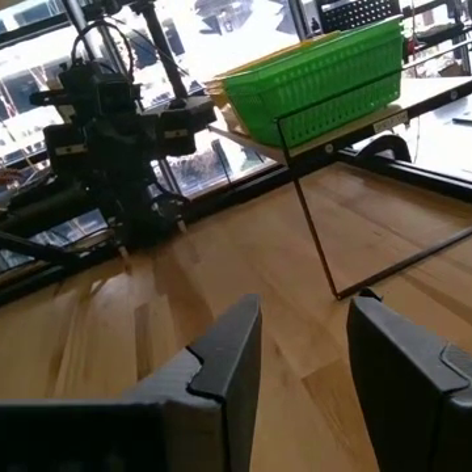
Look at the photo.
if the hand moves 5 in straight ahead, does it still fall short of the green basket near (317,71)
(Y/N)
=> Y.
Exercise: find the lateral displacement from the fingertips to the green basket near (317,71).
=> About 0.031 m right, I think.
